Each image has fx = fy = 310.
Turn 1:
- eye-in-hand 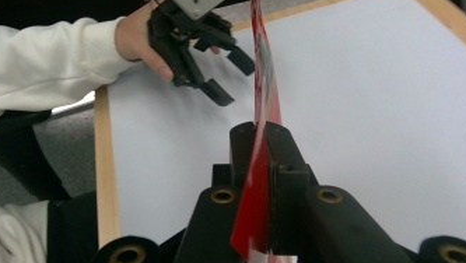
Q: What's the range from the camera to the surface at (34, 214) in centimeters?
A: It's about 47 cm away.
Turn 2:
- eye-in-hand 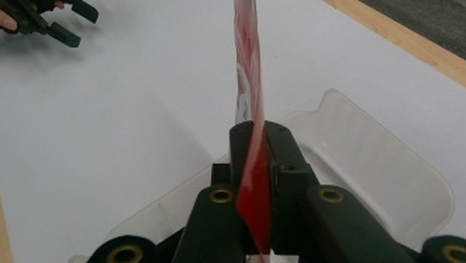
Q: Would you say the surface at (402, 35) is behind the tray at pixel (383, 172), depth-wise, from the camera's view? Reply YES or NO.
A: YES.
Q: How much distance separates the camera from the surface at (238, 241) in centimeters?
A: 6 cm.
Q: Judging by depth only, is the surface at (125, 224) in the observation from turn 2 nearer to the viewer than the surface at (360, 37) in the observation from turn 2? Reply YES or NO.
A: YES.
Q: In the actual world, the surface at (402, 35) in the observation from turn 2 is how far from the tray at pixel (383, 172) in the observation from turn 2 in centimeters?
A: 25 cm or so.
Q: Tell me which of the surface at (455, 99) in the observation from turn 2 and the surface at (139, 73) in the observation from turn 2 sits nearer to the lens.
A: The surface at (455, 99) in the observation from turn 2 is closer.
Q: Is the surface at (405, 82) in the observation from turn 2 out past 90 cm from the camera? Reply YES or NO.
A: NO.
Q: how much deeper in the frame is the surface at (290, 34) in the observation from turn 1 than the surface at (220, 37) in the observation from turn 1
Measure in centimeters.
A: 9 cm, approximately.
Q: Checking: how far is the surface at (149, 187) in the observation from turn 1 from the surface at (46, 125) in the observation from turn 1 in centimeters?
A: 118 cm
